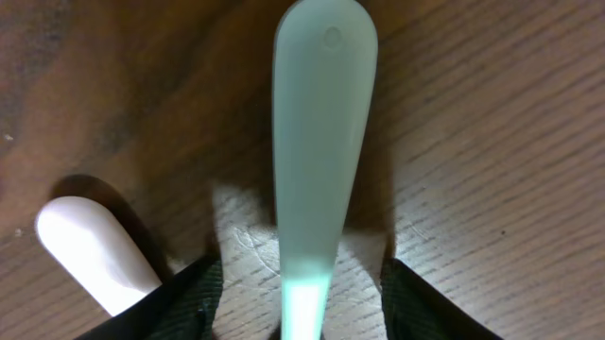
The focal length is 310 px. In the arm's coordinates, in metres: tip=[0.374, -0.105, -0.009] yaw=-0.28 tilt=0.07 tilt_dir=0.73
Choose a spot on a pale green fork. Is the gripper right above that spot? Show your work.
Pale green fork: pixel (324, 142)
Where the gripper would land: (299, 281)
Error right in the image ≈ 0.007 m
Error up in the image ≈ 0.046 m
Image right, in the arm's axes = (cos(yaw), sin(yaw)) = (cos(-0.28), sin(-0.28)) = (0.961, -0.276)
Image up, in the arm's axes = (-sin(yaw), cos(yaw)) = (0.276, 0.961)
Move = error right × image right + error up × image up = 0.007 × (0.961, -0.276) + 0.046 × (0.276, 0.961) = (0.019, 0.042) m
New position = tip + move = (0.374, -0.105) + (0.019, 0.042) = (0.393, -0.063) m
Distance to move = √(0.019² + 0.042²) = 0.046 m
Lined up (within 0.02 m)? 0.046 ≥ 0.02, so no
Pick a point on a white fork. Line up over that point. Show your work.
White fork: pixel (95, 250)
Where the gripper would land: (299, 281)
Error right in the image ≈ -0.059 m
Error up in the image ≈ 0.013 m
Image right, in the arm's axes = (cos(yaw), sin(yaw)) = (cos(-0.28), sin(-0.28)) = (0.961, -0.276)
Image up, in the arm's axes = (-sin(yaw), cos(yaw)) = (0.276, 0.961)
Move = error right × image right + error up × image up = -0.059 × (0.961, -0.276) + 0.013 × (0.276, 0.961) = (-0.053, 0.029) m
New position = tip + move = (0.374, -0.105) + (-0.053, 0.029) = (0.321, -0.076) m
Distance to move = √((-0.053)² + 0.029²) = 0.060 m
Lined up before moving (within 0.02 m)? 0.060 ≥ 0.02, so no
